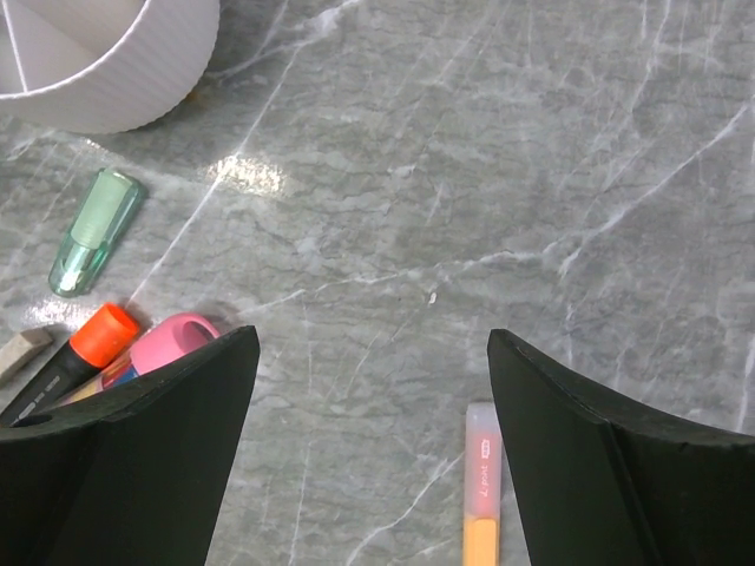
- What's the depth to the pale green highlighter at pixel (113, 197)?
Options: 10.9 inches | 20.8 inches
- 10.9 inches
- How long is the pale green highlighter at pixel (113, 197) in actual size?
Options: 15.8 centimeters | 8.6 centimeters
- 8.6 centimeters
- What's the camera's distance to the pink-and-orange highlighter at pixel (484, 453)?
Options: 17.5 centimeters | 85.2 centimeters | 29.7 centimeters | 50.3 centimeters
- 29.7 centimeters
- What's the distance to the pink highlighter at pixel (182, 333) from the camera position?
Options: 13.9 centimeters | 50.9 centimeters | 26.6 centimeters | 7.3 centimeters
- 26.6 centimeters
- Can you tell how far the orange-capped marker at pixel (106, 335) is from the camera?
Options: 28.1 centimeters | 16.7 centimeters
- 28.1 centimeters
